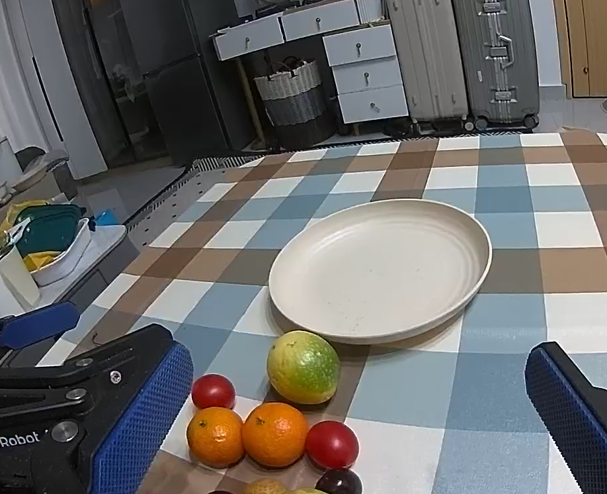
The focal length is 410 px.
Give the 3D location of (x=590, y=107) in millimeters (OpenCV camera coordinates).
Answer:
(1635, -809, 1820)

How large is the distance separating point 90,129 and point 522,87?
10.788 feet

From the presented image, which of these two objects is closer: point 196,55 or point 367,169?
point 367,169

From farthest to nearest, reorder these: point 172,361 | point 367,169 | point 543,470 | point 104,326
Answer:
point 367,169
point 104,326
point 543,470
point 172,361

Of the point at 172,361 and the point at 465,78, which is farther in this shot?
the point at 465,78

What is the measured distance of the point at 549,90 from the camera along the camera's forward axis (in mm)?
2038

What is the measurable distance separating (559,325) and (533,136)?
408mm

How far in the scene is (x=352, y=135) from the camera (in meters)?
2.281

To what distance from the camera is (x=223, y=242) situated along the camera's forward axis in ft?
1.728

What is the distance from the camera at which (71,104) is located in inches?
118.98

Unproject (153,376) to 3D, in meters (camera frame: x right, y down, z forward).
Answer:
(-0.037, 0.031, 0.092)

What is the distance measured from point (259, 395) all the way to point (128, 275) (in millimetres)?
323

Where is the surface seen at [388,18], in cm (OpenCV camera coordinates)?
(39.6, -114.5, 177.4)

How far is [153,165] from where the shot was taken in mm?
3073

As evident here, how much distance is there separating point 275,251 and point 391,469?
295 mm

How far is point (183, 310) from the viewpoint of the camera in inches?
16.48

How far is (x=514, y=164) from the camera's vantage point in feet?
1.584

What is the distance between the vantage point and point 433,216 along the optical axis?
398mm

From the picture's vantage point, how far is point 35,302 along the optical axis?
751mm

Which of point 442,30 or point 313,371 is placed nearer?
point 313,371

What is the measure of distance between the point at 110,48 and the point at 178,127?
924 mm

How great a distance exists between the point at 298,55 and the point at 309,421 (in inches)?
92.24

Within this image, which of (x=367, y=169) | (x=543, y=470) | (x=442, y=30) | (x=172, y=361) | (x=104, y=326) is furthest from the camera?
(x=442, y=30)
